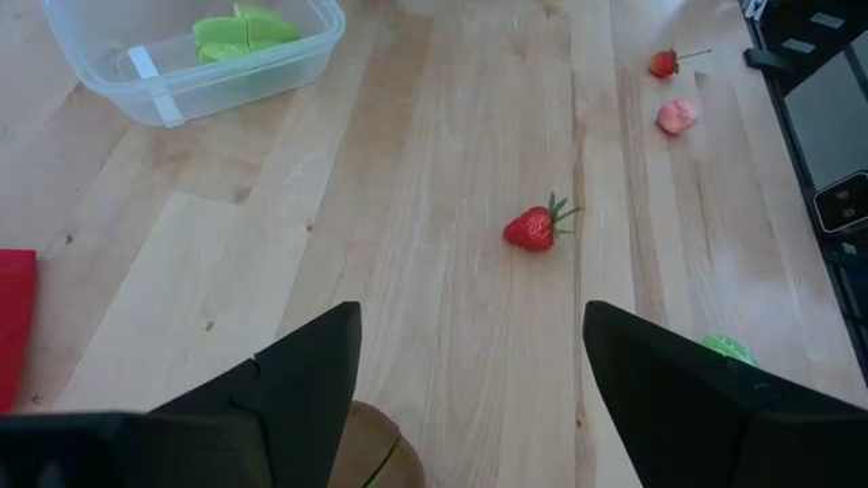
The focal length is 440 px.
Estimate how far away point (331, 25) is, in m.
0.32
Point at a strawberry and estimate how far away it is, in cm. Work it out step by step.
Pixel: (532, 231)
Edges: (530, 209), (554, 238)
Size in the image = √((554 − 530)² + (238 − 209)²) = 38 px
True size ≈ 2.6 cm
Depth = focal length × true size ÷ size in the image = 440 × 2.6 ÷ 38 = 30.1 cm
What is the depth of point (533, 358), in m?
0.28
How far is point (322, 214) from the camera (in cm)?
30.0
